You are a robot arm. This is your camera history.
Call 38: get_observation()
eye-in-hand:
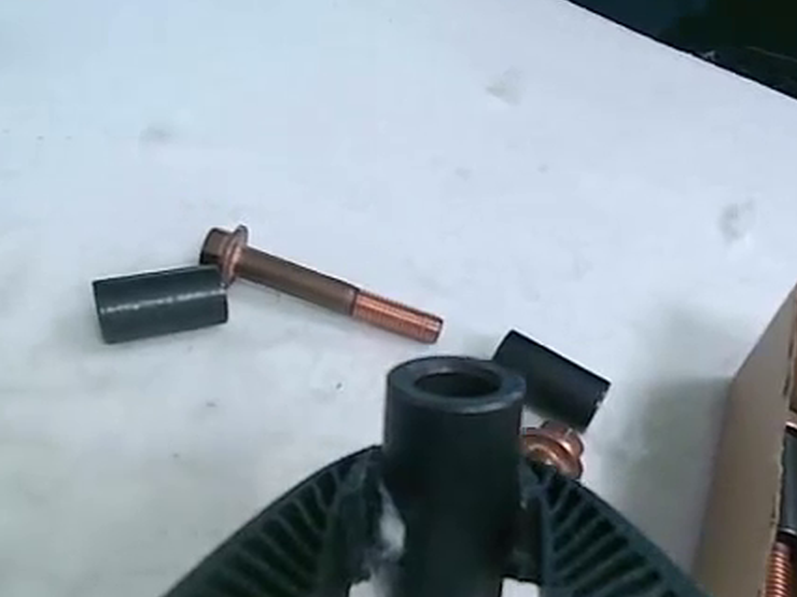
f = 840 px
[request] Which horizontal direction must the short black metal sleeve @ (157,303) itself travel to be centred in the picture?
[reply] Right
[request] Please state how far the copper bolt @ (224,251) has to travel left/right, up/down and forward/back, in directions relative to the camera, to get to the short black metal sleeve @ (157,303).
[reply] Left by 0.5 inches; down by 0.6 inches; back by 0.7 inches
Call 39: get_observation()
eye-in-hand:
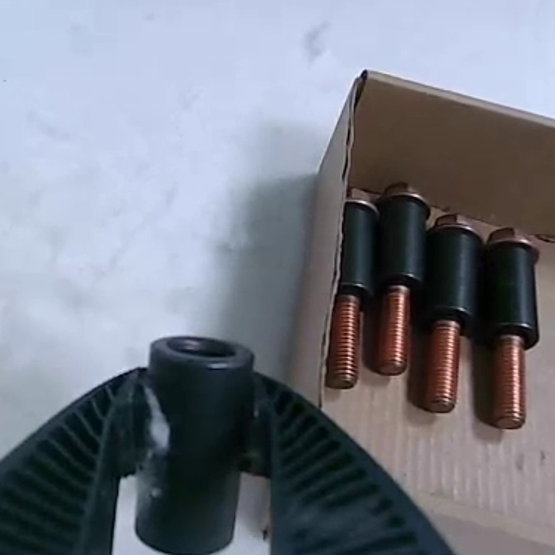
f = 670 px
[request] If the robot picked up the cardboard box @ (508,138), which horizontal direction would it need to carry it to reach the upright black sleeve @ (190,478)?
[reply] Left
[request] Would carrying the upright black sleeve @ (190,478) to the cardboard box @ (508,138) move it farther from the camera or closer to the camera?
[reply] Farther
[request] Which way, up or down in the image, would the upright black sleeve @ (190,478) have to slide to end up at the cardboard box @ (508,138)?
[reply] Up
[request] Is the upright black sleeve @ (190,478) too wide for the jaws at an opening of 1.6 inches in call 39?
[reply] No
